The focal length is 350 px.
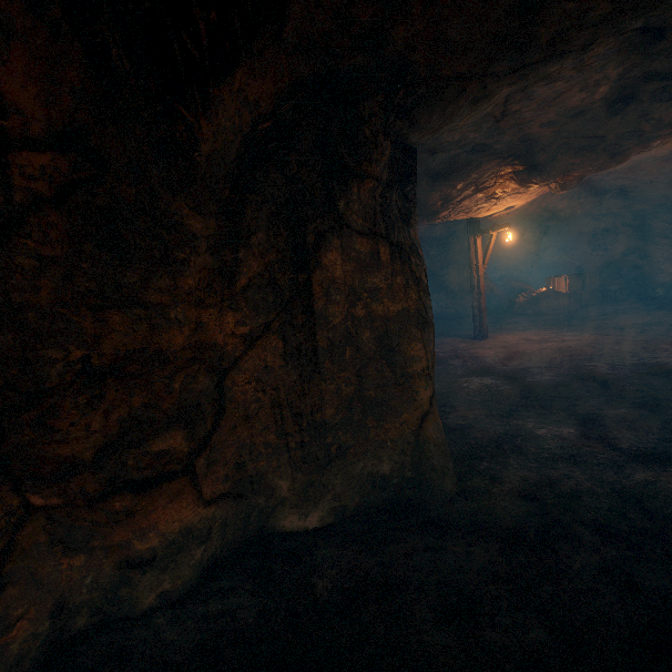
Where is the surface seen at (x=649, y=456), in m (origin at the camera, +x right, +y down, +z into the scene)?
(4.16, 1.59, 4.72)

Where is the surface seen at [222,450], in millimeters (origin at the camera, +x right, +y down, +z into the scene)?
(-1120, 1128, 3530)

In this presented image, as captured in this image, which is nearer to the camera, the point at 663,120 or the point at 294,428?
the point at 294,428

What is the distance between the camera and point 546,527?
3721 mm

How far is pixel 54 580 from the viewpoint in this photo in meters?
2.87

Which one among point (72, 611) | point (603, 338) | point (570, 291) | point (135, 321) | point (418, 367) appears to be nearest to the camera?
point (135, 321)

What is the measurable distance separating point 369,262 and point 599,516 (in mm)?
3654

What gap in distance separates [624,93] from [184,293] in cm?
739

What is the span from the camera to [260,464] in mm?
3920

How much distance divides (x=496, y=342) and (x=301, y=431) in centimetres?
1073

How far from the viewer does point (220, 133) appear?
257 centimetres

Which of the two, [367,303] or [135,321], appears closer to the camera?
[135,321]

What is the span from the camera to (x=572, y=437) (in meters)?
5.42

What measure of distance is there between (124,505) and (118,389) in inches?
39.7

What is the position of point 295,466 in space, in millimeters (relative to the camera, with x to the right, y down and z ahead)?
(-456, 1468, 4041)

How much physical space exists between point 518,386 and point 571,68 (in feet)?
19.3

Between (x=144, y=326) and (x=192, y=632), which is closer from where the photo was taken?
(x=144, y=326)

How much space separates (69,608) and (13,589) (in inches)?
21.6

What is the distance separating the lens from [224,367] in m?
3.30

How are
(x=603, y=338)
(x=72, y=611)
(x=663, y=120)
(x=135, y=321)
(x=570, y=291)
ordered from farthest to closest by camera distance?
(x=570, y=291)
(x=603, y=338)
(x=663, y=120)
(x=72, y=611)
(x=135, y=321)

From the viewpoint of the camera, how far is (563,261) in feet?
72.8

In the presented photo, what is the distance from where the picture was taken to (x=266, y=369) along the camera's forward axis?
3696mm

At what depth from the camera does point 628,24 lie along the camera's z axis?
2835mm
